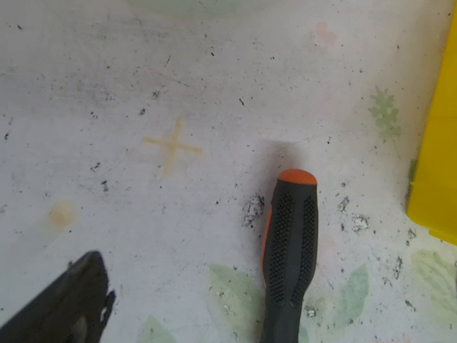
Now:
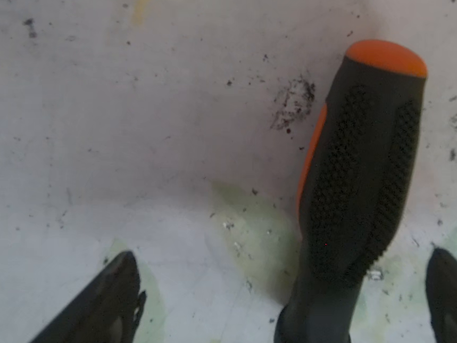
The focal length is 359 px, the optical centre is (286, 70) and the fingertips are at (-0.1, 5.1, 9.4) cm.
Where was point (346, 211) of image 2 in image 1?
[288, 261]
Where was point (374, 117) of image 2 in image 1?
[294, 207]
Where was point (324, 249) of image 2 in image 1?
[277, 286]
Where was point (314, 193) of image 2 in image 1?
[270, 254]
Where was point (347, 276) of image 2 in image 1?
[292, 301]
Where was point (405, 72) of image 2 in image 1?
[305, 183]
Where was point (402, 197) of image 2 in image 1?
[315, 249]
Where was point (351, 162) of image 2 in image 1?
[287, 233]
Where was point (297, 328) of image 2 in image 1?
out of view
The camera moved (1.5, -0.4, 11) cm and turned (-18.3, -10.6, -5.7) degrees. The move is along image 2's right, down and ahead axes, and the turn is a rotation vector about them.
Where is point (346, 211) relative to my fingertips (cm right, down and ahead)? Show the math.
In image 1: (288, 261)
Lens distortion: small, but non-square pixels can throw off triangulation
Estimated depth ≈ 9.7 cm
Right of the camera ≈ 1.6 cm
Down from the camera ≈ 3.6 cm
Offset = (right, down, depth) − fingertips = (1.6, 3.6, 9.7) − (-0.1, 5.1, 9.4) = (1.7, -1.5, 0.3) cm
Would closing now pinch that exact spot? maybe
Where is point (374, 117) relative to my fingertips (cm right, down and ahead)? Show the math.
In image 1: (294, 207)
Lens distortion: small, but non-square pixels can throw off triangulation
Estimated depth ≈ 9.3 cm
Right of the camera = (x − centre x) × depth ÷ focal length = (374 − 286) × 9.3 ÷ 359 = 2.3 cm
Down from the camera = (y − centre y) × depth ÷ focal length = (117 − 70) × 9.3 ÷ 359 = 1.2 cm
Offset = (right, down, depth) − fingertips = (2.3, 1.2, 9.3) − (-0.1, 5.1, 9.4) = (2.4, -3.9, -0.1) cm
Would closing now pinch that exact spot? no
